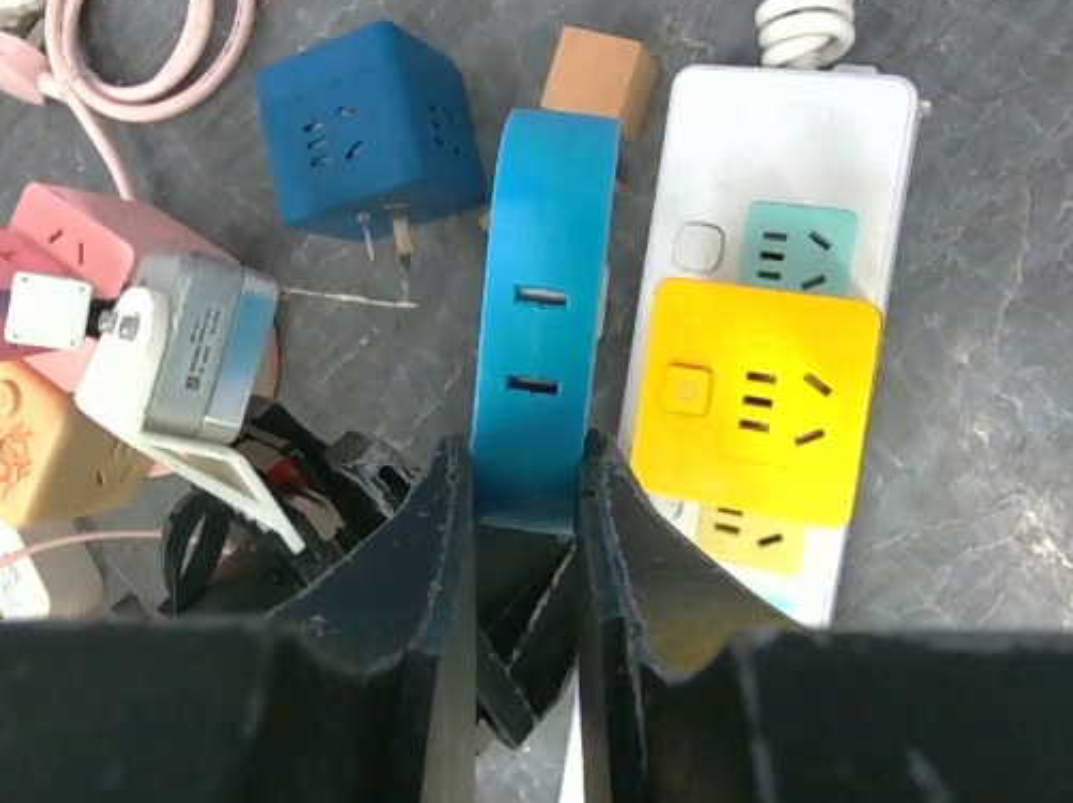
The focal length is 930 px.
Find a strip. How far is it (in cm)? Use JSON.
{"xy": [774, 133], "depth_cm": 29.8}
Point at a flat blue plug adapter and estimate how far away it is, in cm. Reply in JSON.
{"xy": [543, 304], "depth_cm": 12.7}
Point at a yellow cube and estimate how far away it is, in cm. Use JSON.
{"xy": [764, 400], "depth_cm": 24.1}
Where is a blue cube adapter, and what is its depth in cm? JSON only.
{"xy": [364, 129], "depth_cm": 31.7}
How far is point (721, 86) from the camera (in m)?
0.30
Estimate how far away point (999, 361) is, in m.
0.30
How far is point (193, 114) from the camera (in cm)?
41.6
